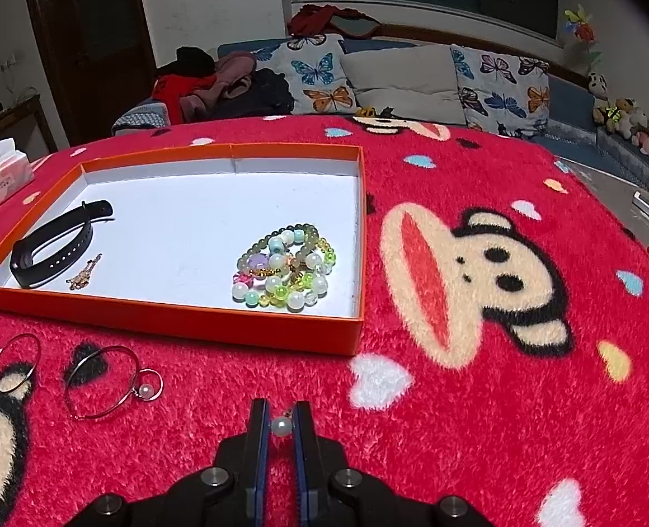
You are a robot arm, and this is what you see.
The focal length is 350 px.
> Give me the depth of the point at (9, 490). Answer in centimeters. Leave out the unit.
8.9
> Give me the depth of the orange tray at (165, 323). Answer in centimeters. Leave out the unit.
16.4
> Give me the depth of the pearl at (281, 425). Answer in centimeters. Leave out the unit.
11.8
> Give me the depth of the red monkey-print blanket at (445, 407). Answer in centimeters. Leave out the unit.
14.7
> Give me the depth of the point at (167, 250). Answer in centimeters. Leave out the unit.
22.8
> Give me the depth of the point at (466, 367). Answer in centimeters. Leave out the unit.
16.4
